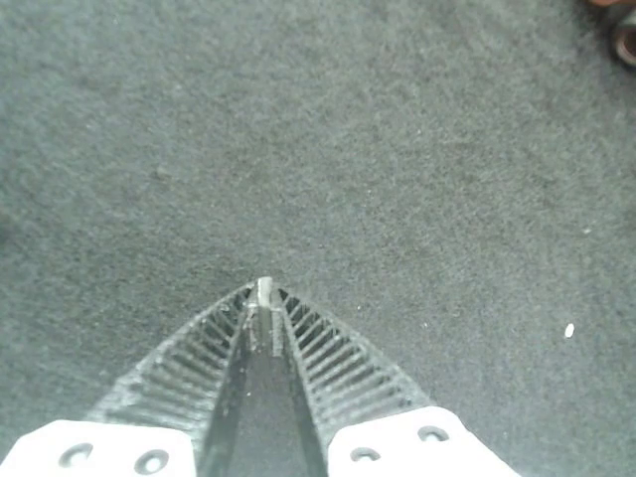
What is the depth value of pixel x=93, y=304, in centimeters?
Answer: 13.2 centimeters
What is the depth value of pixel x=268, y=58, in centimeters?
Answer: 12.8 centimeters
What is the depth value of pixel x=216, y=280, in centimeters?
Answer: 13.6 centimeters
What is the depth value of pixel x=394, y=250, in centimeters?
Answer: 14.2 centimeters
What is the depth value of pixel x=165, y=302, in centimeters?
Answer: 13.4 centimeters
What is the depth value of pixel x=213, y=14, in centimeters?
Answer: 12.2 centimeters
